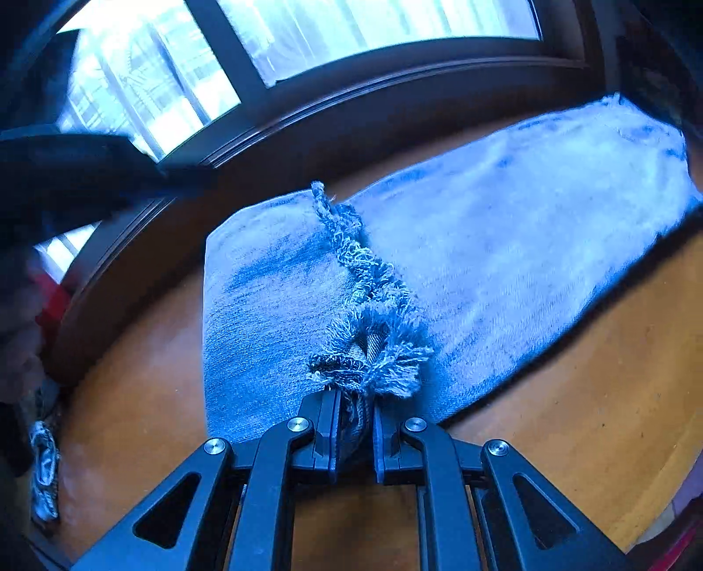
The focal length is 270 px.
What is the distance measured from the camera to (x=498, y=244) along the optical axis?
0.455 ft

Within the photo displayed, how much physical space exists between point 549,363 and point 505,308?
3.5 cm

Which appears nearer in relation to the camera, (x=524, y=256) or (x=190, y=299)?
(x=524, y=256)

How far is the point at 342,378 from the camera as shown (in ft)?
0.298

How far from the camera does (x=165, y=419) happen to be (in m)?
0.148

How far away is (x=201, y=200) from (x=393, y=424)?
271 millimetres

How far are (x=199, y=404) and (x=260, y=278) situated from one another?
0.307ft

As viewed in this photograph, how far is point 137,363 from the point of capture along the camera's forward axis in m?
0.201

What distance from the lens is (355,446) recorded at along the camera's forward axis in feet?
0.285

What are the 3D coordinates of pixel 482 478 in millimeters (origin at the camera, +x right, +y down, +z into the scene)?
(36, 50, 56)

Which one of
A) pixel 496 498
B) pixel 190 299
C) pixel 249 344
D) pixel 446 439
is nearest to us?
pixel 496 498

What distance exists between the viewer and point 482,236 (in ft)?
0.479

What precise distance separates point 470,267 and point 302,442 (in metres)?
0.120

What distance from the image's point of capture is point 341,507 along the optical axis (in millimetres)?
94

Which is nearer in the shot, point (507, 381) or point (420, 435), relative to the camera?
point (420, 435)

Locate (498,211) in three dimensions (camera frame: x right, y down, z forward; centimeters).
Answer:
(9.6, -5.7, 15.2)

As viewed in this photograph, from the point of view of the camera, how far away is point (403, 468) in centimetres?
6.0
